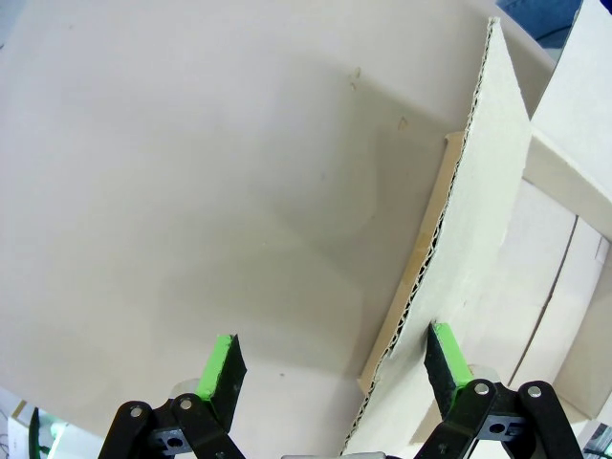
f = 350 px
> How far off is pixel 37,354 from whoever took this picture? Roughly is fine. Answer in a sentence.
The distance between the lens and pixel 37,354 is 25 cm.
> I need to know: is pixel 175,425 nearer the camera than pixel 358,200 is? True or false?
true
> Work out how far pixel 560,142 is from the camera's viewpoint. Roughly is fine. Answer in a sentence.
The distance from the camera to pixel 560,142 is 21 cm.
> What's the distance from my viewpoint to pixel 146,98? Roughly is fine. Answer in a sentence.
The distance between the lens and pixel 146,98 is 24 cm.
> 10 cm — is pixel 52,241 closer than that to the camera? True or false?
false
